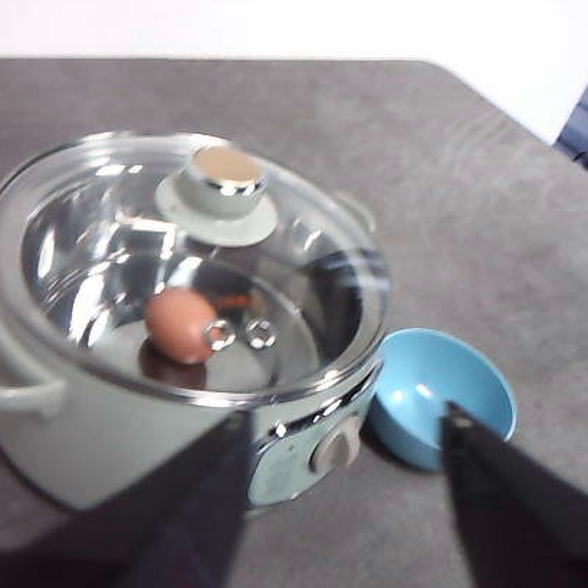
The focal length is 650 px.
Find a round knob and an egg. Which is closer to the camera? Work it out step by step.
Round knob: at (340, 449), depth: about 37.7 cm
Egg: at (180, 314), depth: about 41.9 cm
Comparison: 37.7 < 41.9
Closer: round knob
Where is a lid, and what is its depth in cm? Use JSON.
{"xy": [115, 219], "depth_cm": 43.0}
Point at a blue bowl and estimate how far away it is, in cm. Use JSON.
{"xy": [432, 367], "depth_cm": 53.9}
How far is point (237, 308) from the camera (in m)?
0.505
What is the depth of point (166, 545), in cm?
8.5
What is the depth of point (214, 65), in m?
0.900
